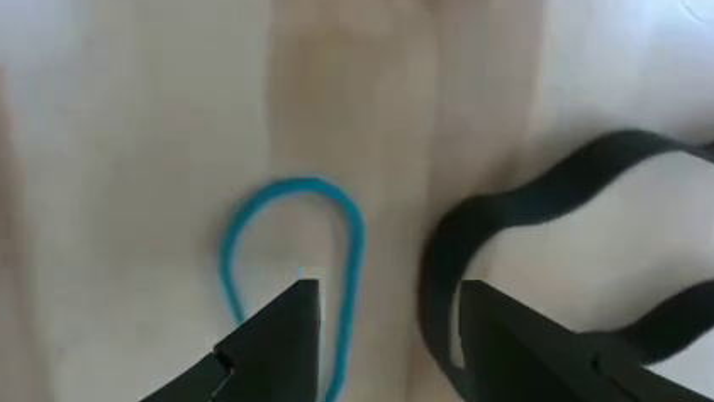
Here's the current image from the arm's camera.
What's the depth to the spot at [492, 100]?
12.2 centimetres
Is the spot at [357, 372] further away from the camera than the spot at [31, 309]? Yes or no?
Yes
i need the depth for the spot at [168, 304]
11.4 centimetres
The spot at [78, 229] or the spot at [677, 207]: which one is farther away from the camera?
The spot at [677, 207]
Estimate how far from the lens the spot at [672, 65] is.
13.6 centimetres
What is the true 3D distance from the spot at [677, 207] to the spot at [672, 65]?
4.2 centimetres
